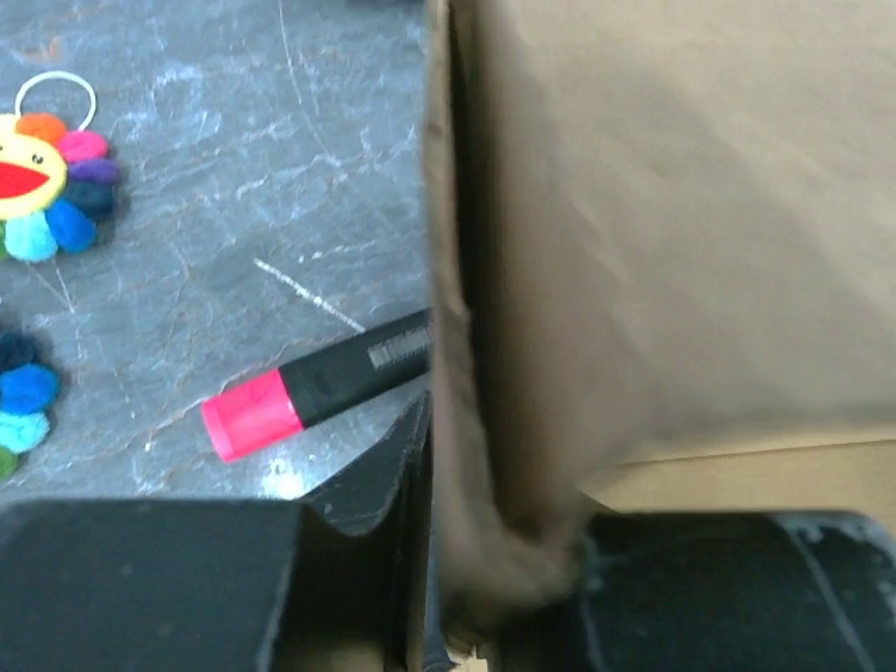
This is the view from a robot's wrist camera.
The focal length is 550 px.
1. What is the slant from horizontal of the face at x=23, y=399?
Approx. 17 deg
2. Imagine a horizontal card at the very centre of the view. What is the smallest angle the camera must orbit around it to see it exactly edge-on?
Approx. 78 deg
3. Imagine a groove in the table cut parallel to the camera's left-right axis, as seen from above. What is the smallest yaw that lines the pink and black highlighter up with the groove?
Approx. 26 deg
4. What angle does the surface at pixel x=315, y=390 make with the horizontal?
Approx. 4 deg
